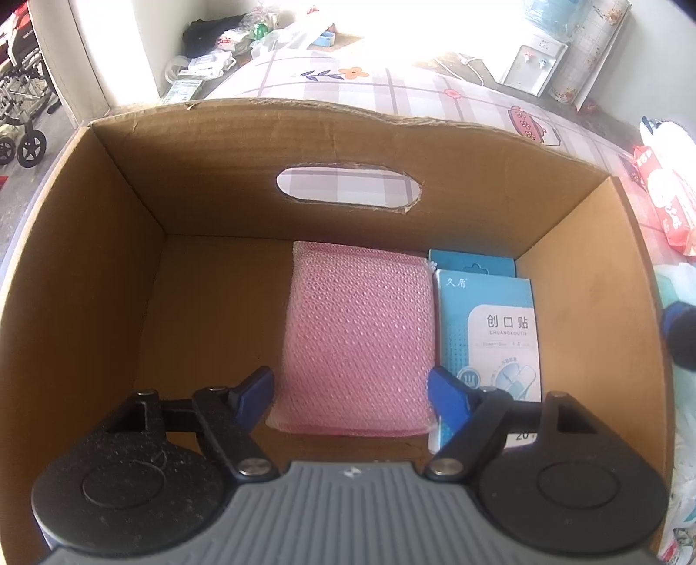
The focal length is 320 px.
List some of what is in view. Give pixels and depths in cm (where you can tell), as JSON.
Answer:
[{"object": "blue plaster pack", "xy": [492, 330], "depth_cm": 18.7}, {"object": "pink mesh sponge", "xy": [357, 335]}, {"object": "open cardboard box", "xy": [331, 131], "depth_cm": 13.6}, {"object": "red-and-white packet", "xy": [666, 204]}]

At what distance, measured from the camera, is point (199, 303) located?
20.1 cm

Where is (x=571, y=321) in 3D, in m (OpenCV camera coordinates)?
(0.129, 0.014, 0.160)

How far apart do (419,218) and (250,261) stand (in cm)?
11.5

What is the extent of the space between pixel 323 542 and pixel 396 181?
25.4cm

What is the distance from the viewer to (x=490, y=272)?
0.216 meters

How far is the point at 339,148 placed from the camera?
0.477 ft

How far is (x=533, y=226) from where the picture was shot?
0.183 meters

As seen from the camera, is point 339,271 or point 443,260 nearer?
point 339,271

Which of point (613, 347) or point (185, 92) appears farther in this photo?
point (185, 92)

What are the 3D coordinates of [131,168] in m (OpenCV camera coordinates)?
(-0.126, -0.073, 0.143)

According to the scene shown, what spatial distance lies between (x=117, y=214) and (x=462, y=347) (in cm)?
21.7

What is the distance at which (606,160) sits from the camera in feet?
1.070

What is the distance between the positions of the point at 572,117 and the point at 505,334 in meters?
1.731

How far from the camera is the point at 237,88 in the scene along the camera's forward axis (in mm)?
320

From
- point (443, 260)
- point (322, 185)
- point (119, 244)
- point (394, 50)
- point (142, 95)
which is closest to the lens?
point (119, 244)

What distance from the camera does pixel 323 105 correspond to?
0.124 meters

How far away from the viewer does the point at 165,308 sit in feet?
0.646
